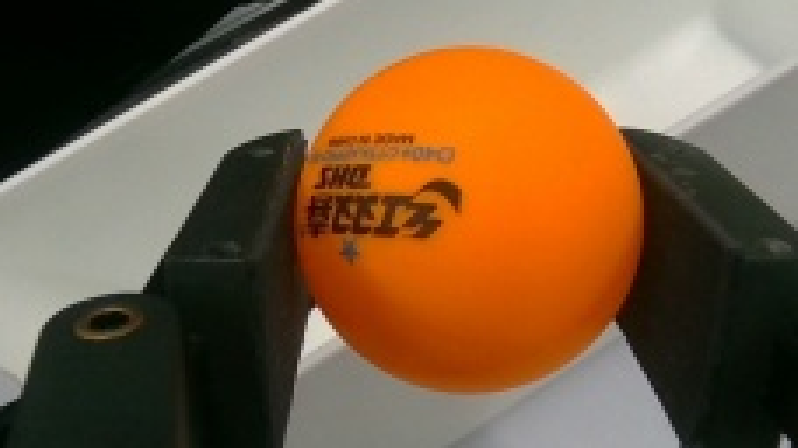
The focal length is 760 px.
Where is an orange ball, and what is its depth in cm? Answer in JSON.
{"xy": [470, 197], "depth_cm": 7.9}
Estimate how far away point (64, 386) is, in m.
0.063
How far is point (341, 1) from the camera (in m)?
0.212
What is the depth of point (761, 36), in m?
0.272
